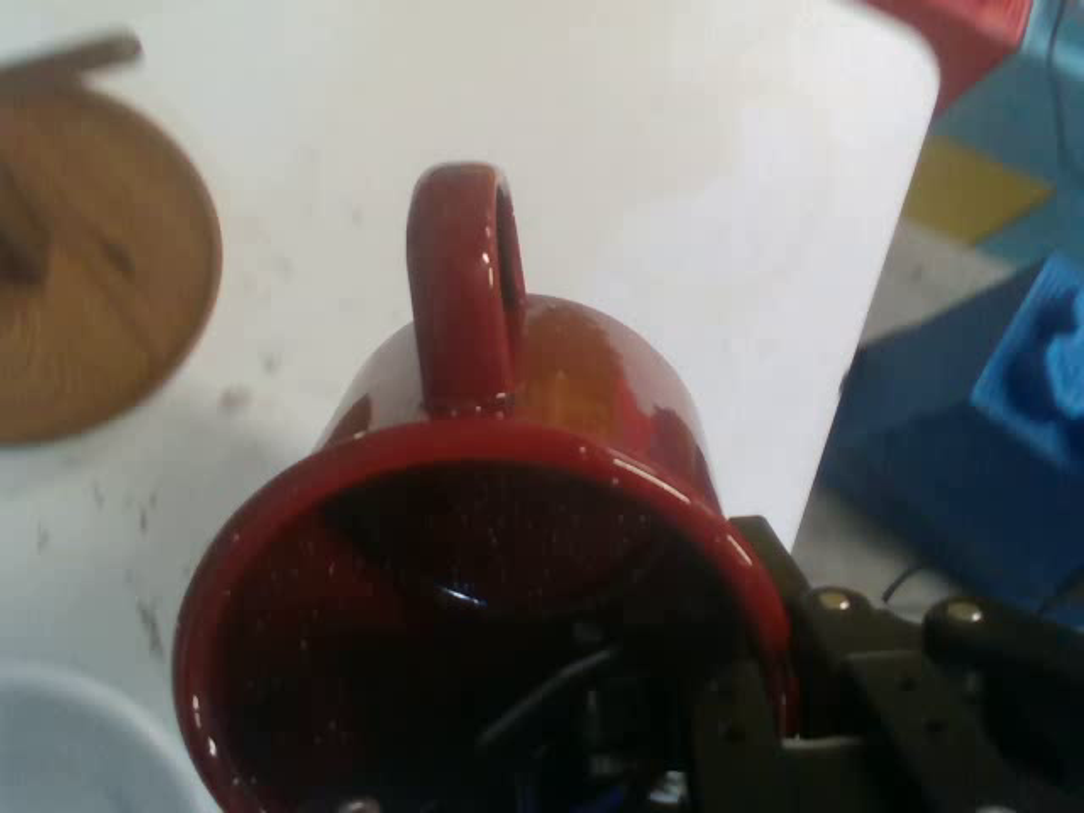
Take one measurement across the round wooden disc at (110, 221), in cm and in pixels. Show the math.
Real size ≈ 12.5 cm
Opposite edges: (110, 100), (110, 415)
Apparent size = 415 − 100 = 315 px
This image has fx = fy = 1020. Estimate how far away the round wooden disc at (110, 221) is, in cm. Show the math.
Depth = focal length × real size / apparent size = 1020 × 12.5 / 315 = 40.5 cm
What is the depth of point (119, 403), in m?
0.38
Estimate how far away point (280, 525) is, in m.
0.13
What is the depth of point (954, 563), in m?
1.17
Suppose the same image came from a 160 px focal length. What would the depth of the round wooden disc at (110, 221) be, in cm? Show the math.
Depth = focal length × real size / apparent size = 160 × 12.5 / 315 = 6.3 cm
